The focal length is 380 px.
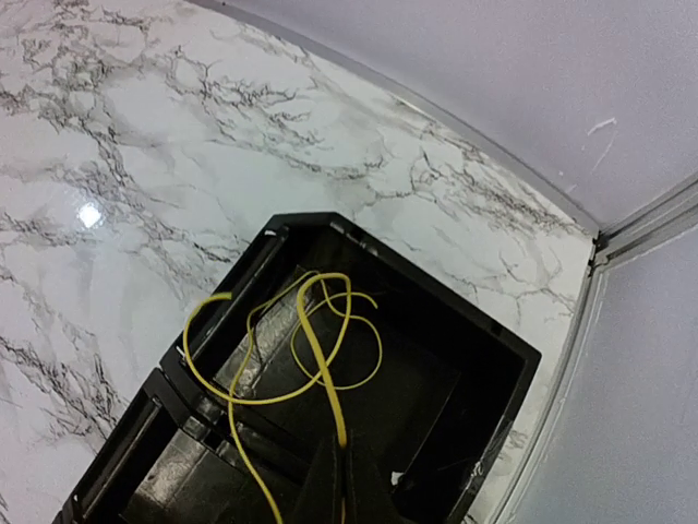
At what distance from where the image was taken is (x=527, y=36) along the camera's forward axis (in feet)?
0.80

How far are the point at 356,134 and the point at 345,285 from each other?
0.14 meters

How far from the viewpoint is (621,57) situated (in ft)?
0.68

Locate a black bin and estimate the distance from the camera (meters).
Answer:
(521,352), 0.183 meters

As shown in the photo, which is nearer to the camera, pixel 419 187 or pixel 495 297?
pixel 495 297

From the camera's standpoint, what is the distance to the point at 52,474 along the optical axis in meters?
0.18

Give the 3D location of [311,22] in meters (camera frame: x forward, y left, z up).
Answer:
(0.349, 0.031, 0.254)

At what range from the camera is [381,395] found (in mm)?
237

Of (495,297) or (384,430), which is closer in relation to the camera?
(384,430)

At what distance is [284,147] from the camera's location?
0.975 feet

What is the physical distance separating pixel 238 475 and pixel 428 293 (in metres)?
0.16

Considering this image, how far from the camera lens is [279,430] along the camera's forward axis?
217 millimetres

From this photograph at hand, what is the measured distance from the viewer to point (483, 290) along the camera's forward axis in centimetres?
28.0

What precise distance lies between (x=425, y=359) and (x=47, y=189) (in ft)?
1.10

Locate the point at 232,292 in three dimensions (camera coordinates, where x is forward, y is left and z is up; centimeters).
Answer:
(21.2, 6.2, -1.9)

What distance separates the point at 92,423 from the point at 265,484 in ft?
0.49

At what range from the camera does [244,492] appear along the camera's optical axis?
0.20 metres

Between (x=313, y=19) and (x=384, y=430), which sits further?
(x=313, y=19)
